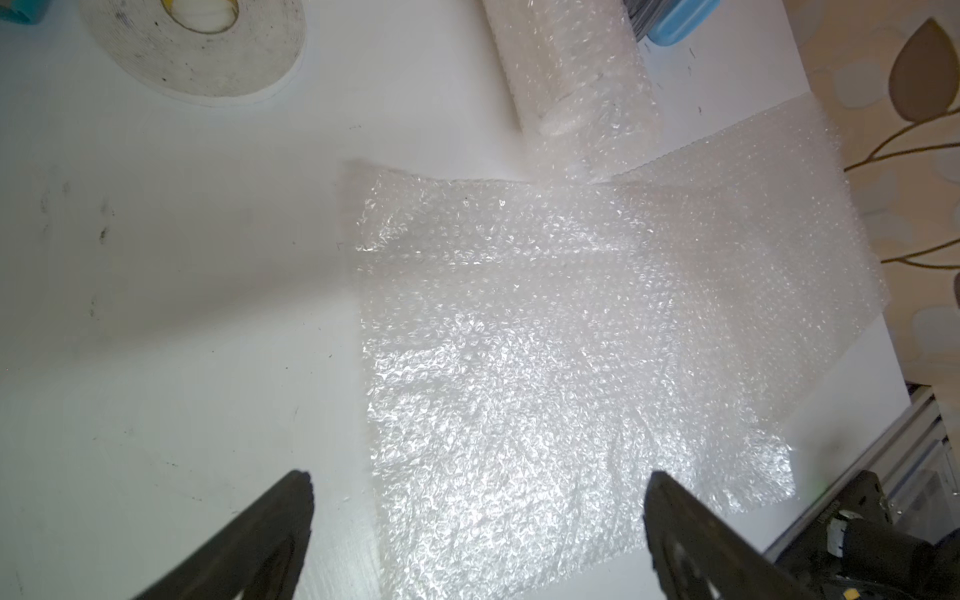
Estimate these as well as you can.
[request] If sunlight bounced off a mirror at the tape roll and landed on the bubble-wrap tube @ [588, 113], which way in the frame would the reflected light travel, left or right?
[reply] right
[request] Starting at the bubble-wrap tube in the picture, which horizontal direction leads toward the tape roll, right or left?
[reply] left
